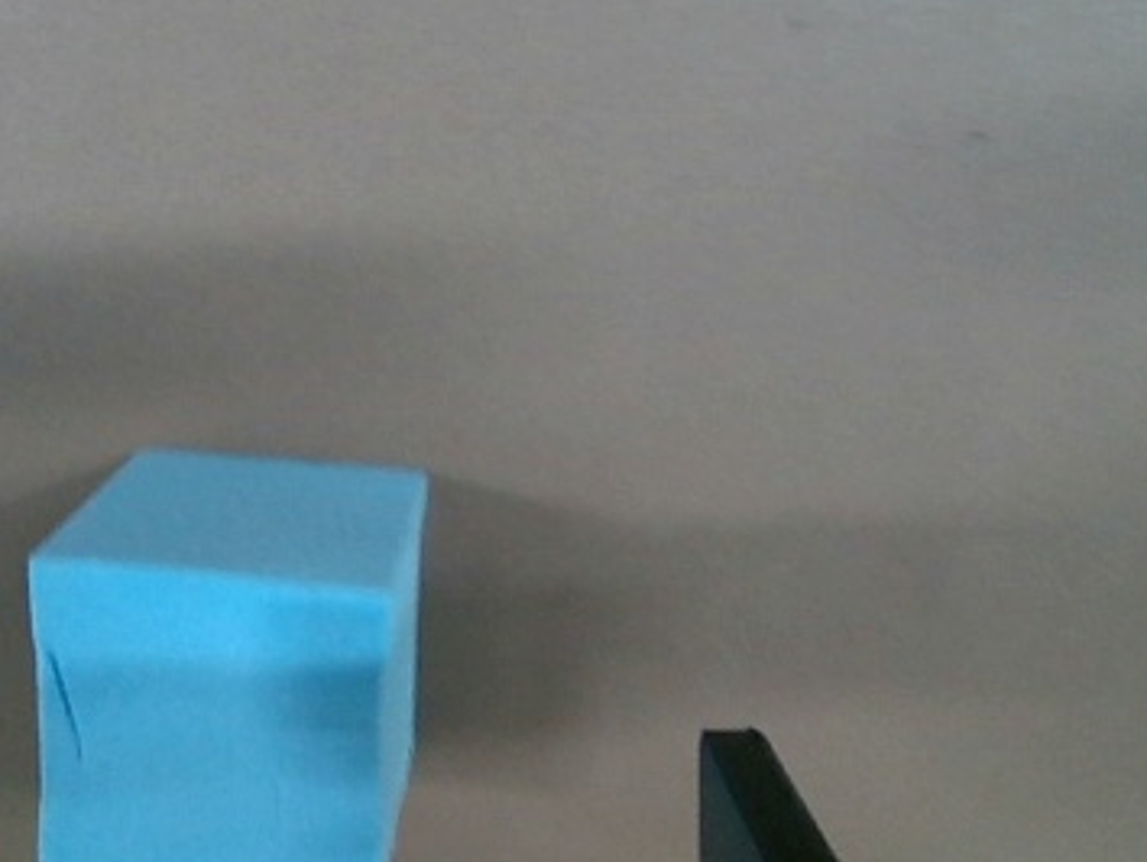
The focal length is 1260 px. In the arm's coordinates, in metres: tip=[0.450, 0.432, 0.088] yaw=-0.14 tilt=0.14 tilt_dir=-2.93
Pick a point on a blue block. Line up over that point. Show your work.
Blue block: at (225, 601)
Spot straight below the gripper: (365, 675)
Gap right in the image ≈ -0.021 m
Gap up in the image ≈ 0.011 m
Image right, in the arm's axes = (cos(yaw), sin(yaw)) = (cos(-0.14), sin(-0.14)) = (0.990, -0.140)
Image up, in the arm's axes = (-sin(yaw), cos(yaw)) = (0.140, 0.990)
Move = gap right × image right + gap up × image up = -0.021 × (0.990, -0.140) + 0.011 × (0.140, 0.990) = (-0.019, 0.014) m
New position = tip + move = (0.450, 0.432) + (-0.019, 0.014) = (0.431, 0.446) m
Length of the move = √((-0.019)² + 0.014²) = 0.024 m
Lined up before moving (within 0.02 m)? 0.024 ≥ 0.02, so no
